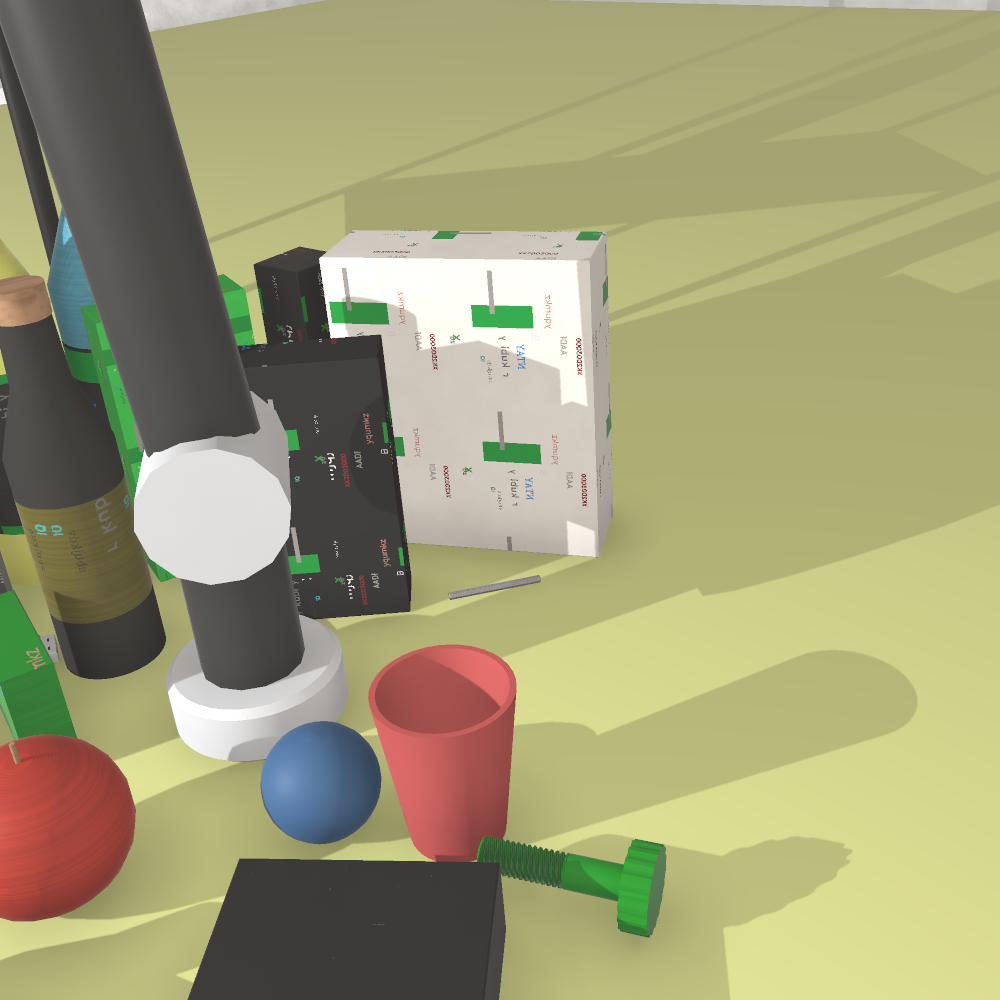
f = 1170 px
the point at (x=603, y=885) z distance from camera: 0.50 metres.
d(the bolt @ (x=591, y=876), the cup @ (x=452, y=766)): 0.08 metres.
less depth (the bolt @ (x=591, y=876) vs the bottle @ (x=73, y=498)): The bolt.
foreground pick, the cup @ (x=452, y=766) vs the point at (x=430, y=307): The cup @ (x=452, y=766).
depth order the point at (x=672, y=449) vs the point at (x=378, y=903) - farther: The point at (x=672, y=449).
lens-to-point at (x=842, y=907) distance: 0.51 metres.
